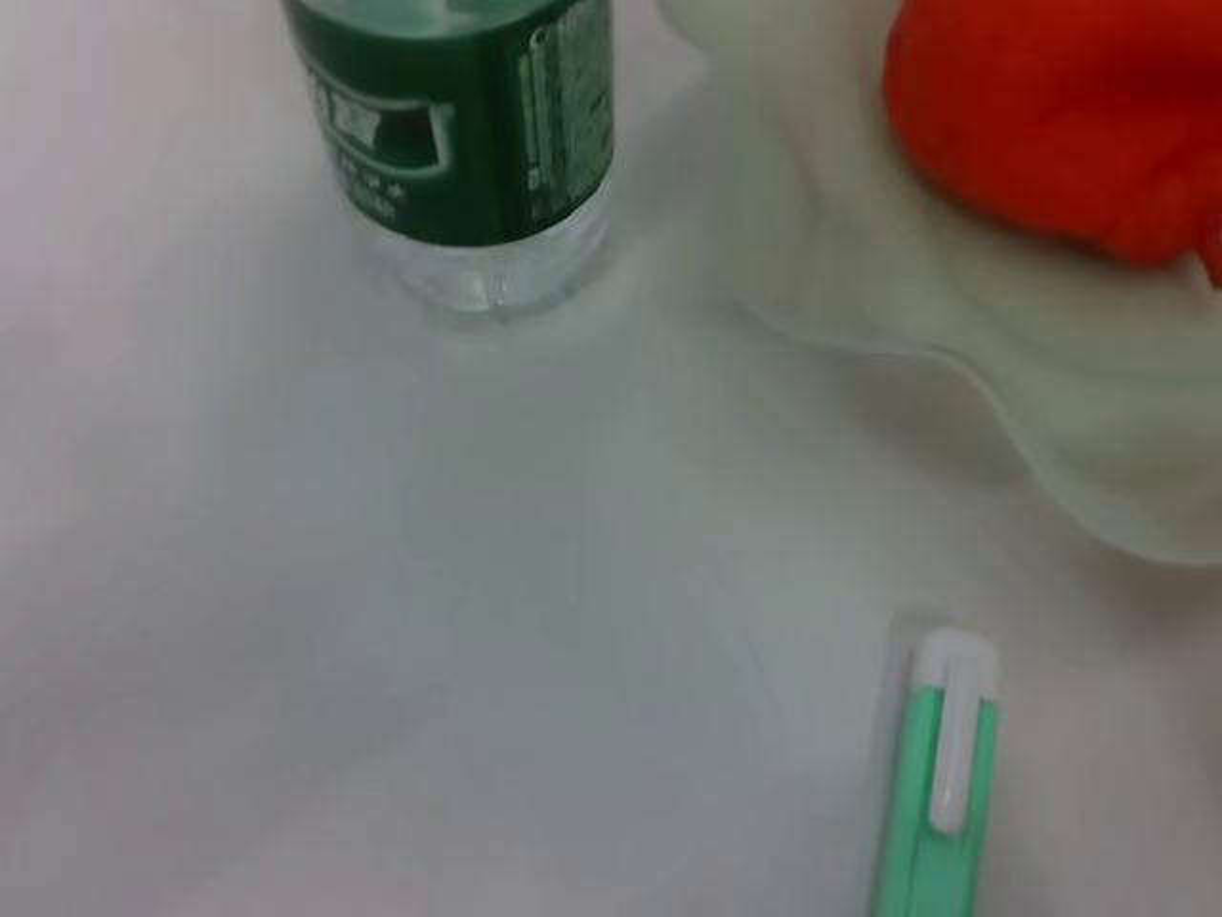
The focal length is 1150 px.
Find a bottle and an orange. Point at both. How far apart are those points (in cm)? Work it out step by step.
Bottle: pixel (466, 136), depth ≈ 20.4 cm
Orange: pixel (1070, 113), depth ≈ 23.3 cm
Offset in the image plane ≈ 11.7 cm
Depth offset = 23.3 - 20.4 = 2.9 cm
Distance = √(offset in the image plane² + depth offset²) = √(11.7² + 2.9²) = 12.1 cm
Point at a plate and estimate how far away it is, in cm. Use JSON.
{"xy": [917, 289], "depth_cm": 25.8}
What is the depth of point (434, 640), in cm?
22.2
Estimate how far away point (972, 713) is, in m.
0.204
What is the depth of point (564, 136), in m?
0.215
